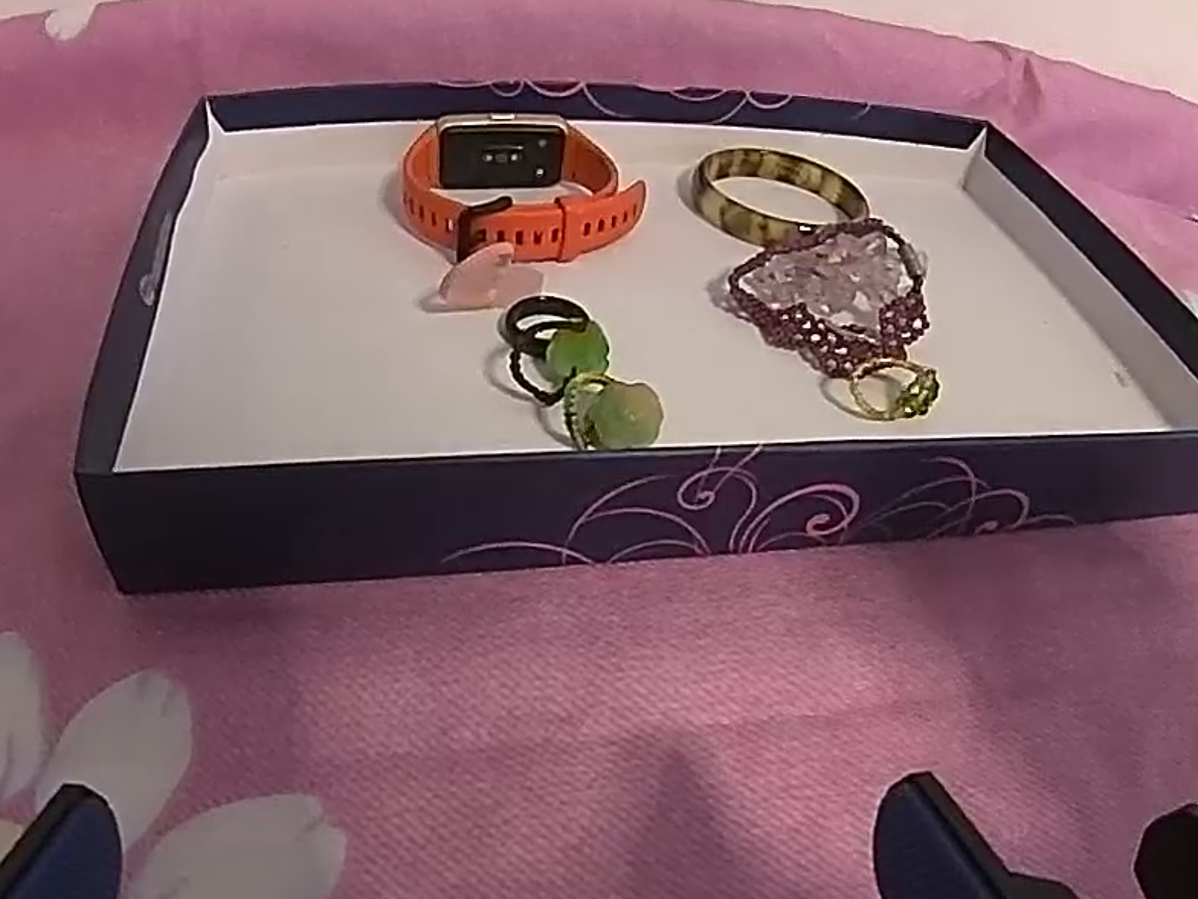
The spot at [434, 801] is 0 cm above the work surface.
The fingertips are 2 cm off the work surface.
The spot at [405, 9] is 4 cm above the work surface.
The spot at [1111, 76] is 5 cm above the work surface.
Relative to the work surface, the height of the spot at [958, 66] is 4 cm.
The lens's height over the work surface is 14 cm.
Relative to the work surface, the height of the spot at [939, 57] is 4 cm.
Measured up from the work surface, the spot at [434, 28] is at 3 cm.
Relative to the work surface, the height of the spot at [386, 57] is 2 cm.
